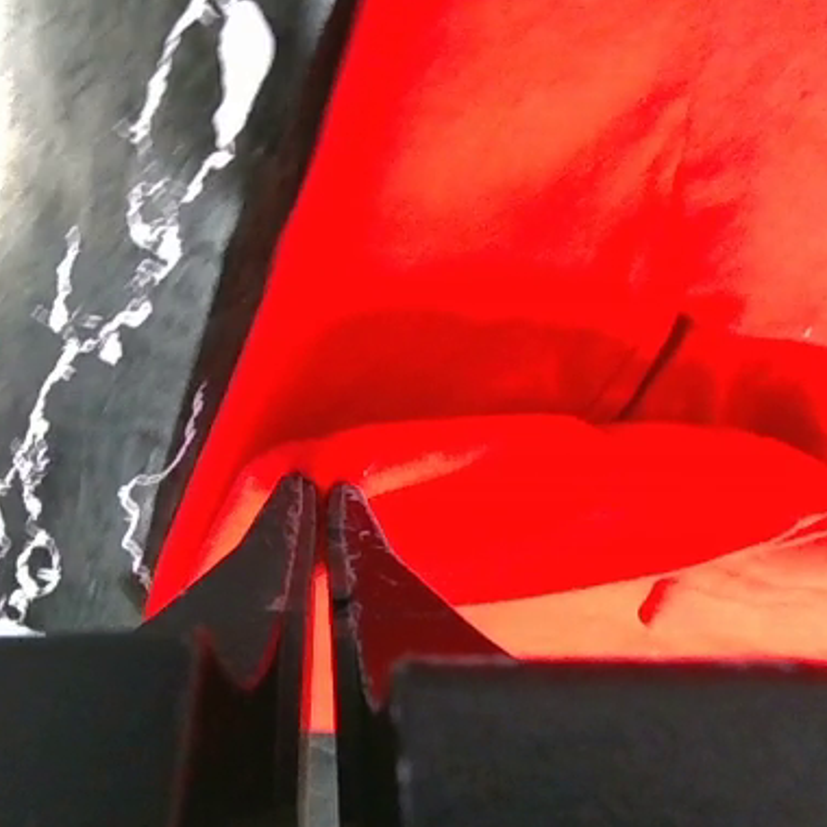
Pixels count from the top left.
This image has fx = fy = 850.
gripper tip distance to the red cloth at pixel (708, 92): 11 cm
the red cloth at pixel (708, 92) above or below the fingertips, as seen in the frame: above
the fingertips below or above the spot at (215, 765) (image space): above
